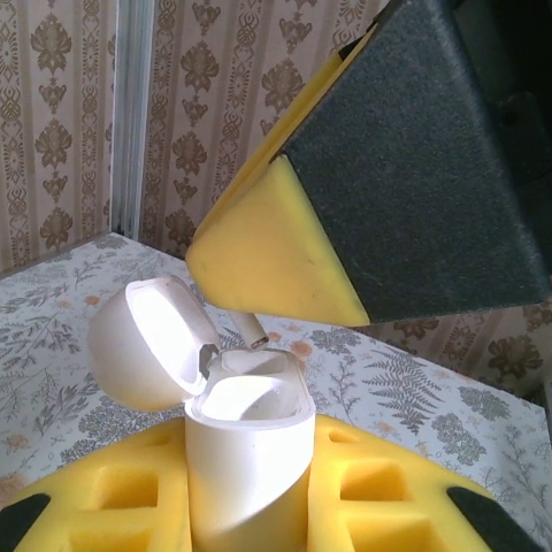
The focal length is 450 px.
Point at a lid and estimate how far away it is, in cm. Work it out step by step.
Pixel: (151, 334)
Endpoints: (123, 289), (180, 402)
Size in the image = √((180 − 123)² + (402 − 289)²) = 127 px
Physical size ≈ 1.9 cm
Depth = focal length × physical size ÷ size in the image = 450 × 1.9 ÷ 127 = 6.7 cm
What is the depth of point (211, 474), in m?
0.068
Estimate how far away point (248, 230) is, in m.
0.085
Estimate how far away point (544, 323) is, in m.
0.590
